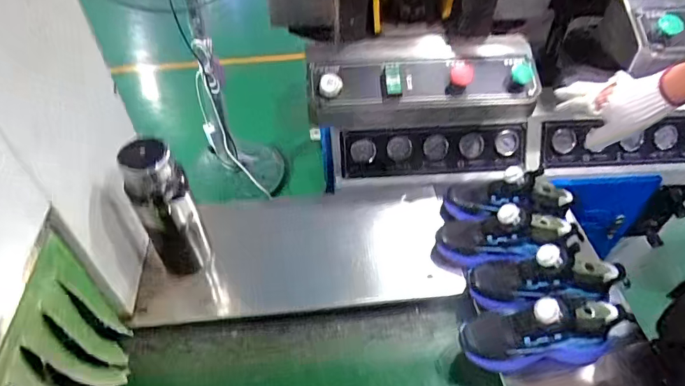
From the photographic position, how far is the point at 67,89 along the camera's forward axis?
596 millimetres

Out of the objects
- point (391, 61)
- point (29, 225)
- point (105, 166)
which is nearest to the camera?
point (29, 225)

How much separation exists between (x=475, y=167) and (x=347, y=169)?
283 mm

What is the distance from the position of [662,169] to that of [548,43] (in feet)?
1.274

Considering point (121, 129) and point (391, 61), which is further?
point (391, 61)

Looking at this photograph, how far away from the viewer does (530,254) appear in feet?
2.298

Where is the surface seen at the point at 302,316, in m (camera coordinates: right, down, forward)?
(-0.063, 0.194, 0.706)

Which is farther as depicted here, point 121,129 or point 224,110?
point 224,110

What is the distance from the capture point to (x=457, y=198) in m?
0.808

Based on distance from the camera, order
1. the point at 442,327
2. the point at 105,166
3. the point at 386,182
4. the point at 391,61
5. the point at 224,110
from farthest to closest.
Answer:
the point at 224,110 > the point at 386,182 > the point at 391,61 > the point at 442,327 > the point at 105,166

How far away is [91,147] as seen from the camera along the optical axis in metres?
0.624

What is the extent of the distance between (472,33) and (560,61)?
0.351m

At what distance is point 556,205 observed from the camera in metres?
0.747

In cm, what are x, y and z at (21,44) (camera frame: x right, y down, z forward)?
(-37.0, -17.1, 51.6)

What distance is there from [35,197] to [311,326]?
410 mm

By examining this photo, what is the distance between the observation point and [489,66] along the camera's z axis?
0.792 metres

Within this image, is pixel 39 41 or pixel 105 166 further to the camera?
pixel 105 166

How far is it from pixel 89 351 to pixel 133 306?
0.393ft

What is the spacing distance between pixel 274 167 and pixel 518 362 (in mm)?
1430

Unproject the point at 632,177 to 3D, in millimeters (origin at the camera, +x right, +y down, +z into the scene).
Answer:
(666, -36, 1029)

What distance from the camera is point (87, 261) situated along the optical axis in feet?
1.940

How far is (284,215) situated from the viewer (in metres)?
0.864

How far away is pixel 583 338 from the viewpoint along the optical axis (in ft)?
1.972
